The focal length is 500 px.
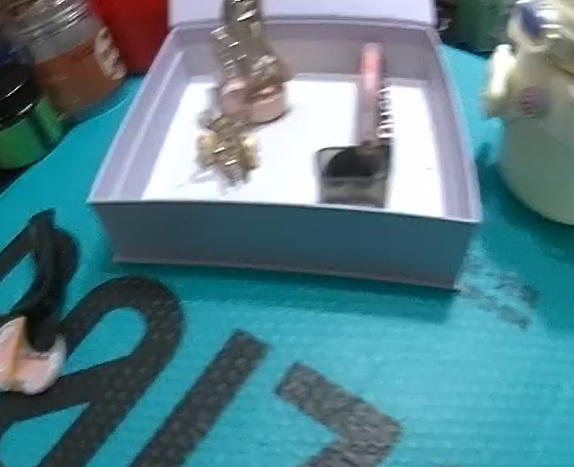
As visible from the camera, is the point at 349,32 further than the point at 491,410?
Yes

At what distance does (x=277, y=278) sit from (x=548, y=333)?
0.563 ft

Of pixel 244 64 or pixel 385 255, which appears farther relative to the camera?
pixel 244 64

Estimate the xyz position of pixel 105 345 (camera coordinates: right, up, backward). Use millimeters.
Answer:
(-109, -66, -284)

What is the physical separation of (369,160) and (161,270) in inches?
5.95

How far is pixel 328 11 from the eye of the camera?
15.81 inches

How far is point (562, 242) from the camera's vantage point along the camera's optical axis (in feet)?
1.05

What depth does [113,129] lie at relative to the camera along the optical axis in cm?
42.6

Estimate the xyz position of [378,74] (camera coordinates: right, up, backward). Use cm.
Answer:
(7.5, 12.6, -37.9)

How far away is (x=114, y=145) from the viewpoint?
0.32m

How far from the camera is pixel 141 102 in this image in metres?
0.36

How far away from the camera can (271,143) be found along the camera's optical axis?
38.5 centimetres

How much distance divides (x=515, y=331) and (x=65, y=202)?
0.33 m

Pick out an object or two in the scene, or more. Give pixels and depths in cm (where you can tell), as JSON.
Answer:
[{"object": "black hair tie", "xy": [48, 281]}, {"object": "round pink compact", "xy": [7, 367], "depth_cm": 26.5}, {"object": "small dark case", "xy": [352, 175], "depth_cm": 31.8}, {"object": "lilac gift box", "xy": [285, 236], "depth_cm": 28.7}]

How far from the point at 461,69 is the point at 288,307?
305 millimetres

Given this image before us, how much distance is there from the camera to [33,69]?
39.8 centimetres

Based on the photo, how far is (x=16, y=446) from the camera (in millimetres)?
241

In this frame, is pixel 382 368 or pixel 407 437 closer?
pixel 407 437
